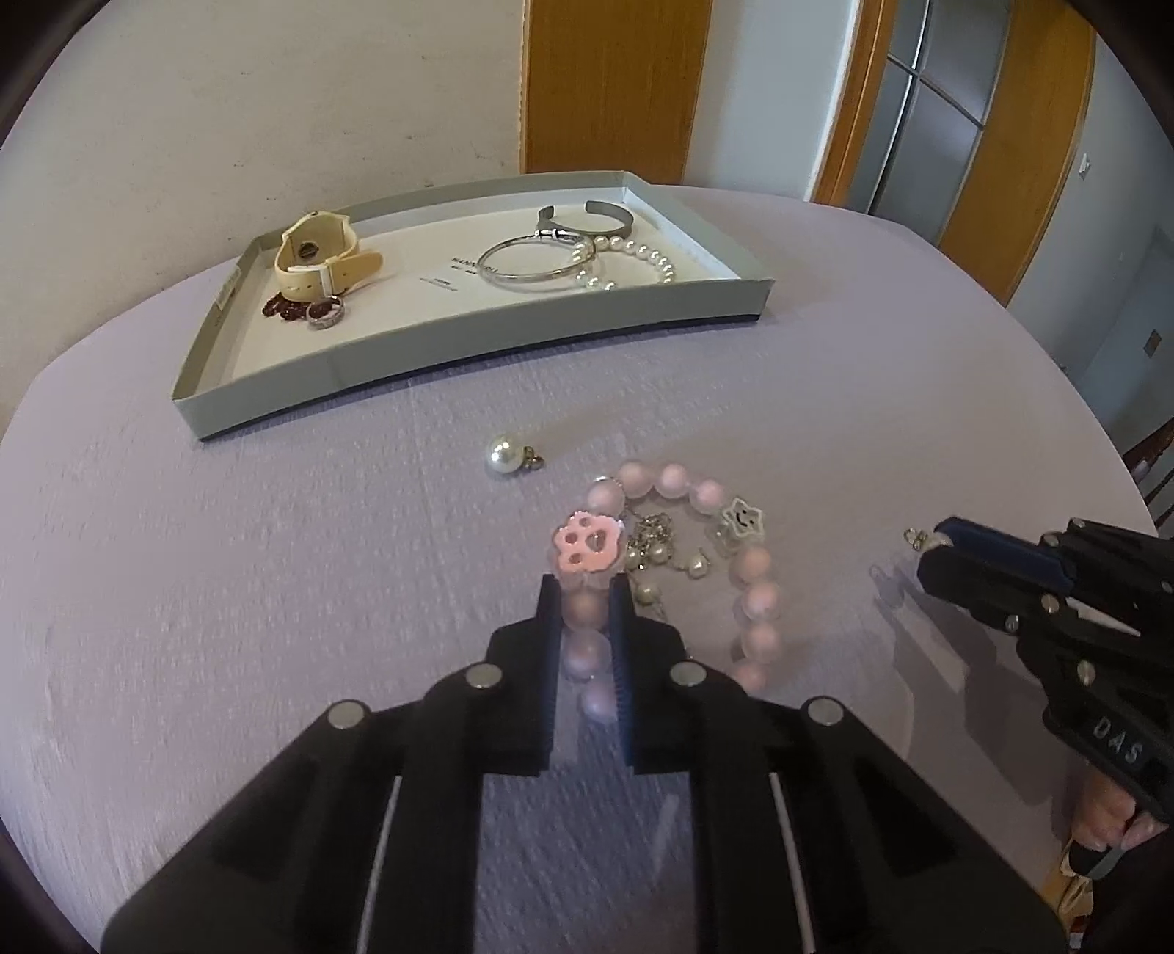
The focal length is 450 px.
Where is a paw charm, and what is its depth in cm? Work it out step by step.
Location: (588, 547)
Opposite edges: (553, 543), (624, 543)
Size in the image = 624 − 553 = 71 px
Physical size ≈ 2.1 cm
Distance = focal length × physical size ÷ size in the image = 450 × 2.1 ÷ 71 = 13.3 cm
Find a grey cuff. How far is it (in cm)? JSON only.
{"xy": [588, 217], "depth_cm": 29.2}
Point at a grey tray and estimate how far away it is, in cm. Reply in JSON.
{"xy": [456, 346], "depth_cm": 17.5}
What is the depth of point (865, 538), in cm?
15.0
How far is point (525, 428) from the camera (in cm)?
16.9
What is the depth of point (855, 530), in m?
0.152
